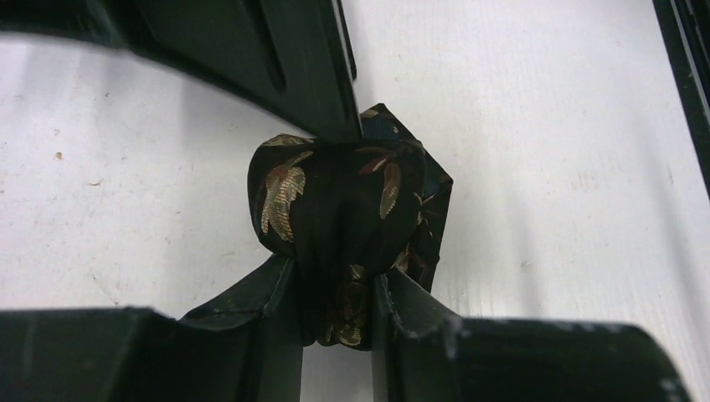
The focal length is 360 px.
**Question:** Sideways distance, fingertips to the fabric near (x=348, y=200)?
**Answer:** Approximately 4mm right.

